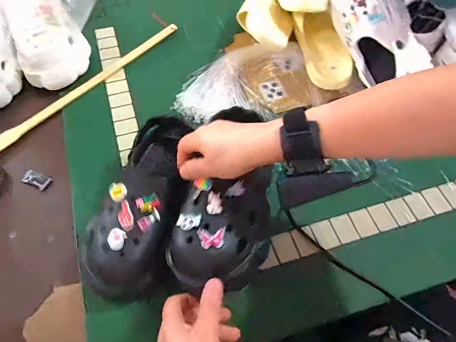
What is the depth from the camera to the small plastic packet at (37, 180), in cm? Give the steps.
Opposite edges: (24, 174), (49, 186)
True size parallel to the image plane ≈ 4.4 cm
Size in the image = √((49 − 24)² + (186 − 174)²) = 28 px
Focal length ≈ 350 px
Distance from the camera = focal length × true size ÷ size in the image = 350 × 4.4 ÷ 28 = 55.0 cm
